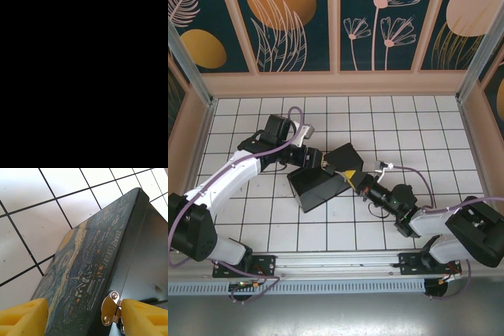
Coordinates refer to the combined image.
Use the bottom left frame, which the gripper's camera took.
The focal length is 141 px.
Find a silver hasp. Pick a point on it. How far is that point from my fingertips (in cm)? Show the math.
Where the fingertips would meet: at (84, 305), depth ≈ 9.4 cm
Silver hasp: at (110, 308), depth ≈ 9.8 cm
Ahead = object depth − fingertip depth = 9.8 − 9.4 = 0.4 cm
Right of the fingertips ≈ 1.8 cm
Down from the fingertips ≈ 0.4 cm
Straight-line distance = √(ahead² + right² + down²) = √(0.4² + 1.8² + 0.4²) = 1.9 cm
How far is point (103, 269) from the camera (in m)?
0.114
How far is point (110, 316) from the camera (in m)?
0.097
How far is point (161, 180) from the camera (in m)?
0.511
